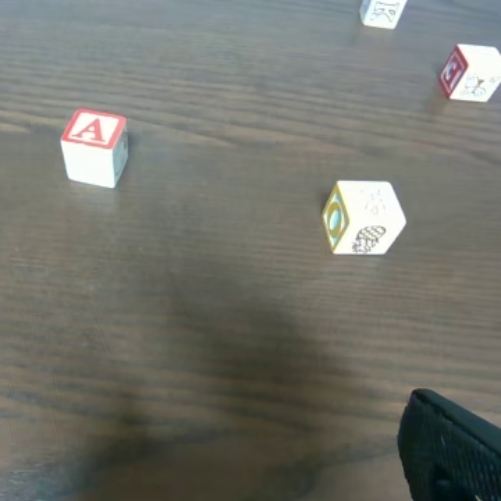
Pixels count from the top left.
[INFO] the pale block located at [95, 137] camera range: 251 mm
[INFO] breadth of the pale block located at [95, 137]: 39 mm
